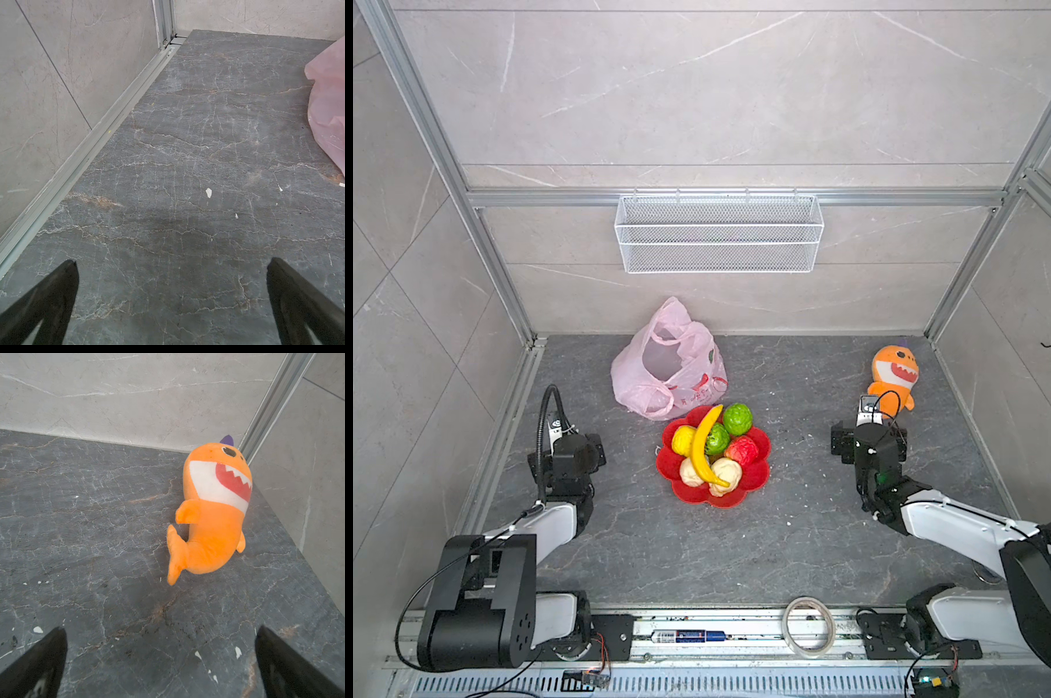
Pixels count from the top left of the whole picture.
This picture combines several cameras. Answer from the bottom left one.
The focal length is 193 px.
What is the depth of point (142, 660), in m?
0.191
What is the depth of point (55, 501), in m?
0.288
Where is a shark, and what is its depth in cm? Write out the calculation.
Position in the image: (212, 529)
Endpoints: (202, 573), (217, 442)
Size in pixels = sqrt((217 - 202)**2 + (573 - 442)**2) = 132 px
Real size ~ 18.2 cm
Distance from the camera = focal length * real size / size in pixels = 193 * 18.2 / 132 = 26.6 cm
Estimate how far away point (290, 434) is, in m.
0.422
